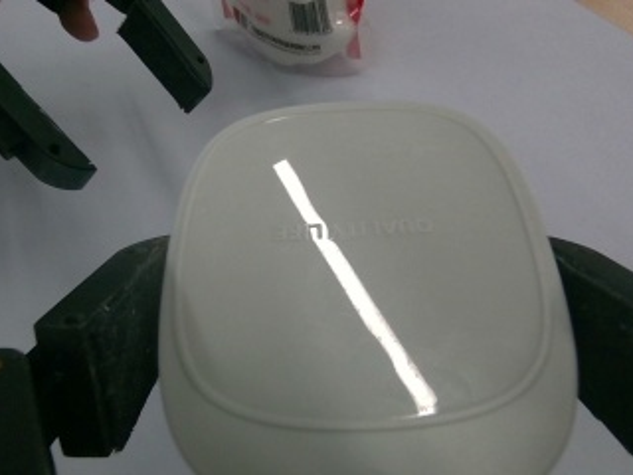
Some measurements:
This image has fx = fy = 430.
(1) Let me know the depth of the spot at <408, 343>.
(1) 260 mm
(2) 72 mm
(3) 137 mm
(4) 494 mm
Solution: 2
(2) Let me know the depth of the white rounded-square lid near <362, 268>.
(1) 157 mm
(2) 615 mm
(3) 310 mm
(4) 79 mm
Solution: 4
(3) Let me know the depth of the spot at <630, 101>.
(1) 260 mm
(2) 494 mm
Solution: 1
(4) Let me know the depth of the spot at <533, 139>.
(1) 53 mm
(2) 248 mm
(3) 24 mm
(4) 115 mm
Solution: 2
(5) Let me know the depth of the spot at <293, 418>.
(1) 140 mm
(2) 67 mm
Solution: 2
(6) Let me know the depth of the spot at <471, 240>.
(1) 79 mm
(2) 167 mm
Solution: 1
